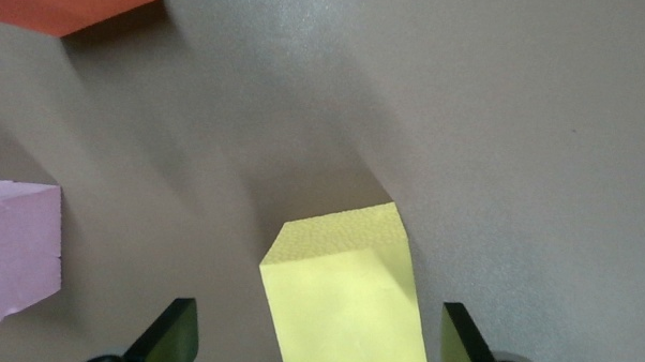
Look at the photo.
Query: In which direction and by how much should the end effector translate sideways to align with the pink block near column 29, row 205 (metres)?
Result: 0.148 m to the left
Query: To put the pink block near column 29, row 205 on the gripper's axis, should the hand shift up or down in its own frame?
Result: up
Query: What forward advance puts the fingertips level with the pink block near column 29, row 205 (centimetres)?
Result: 4.5 cm
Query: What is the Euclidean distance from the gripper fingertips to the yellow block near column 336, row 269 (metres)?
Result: 0.023 m
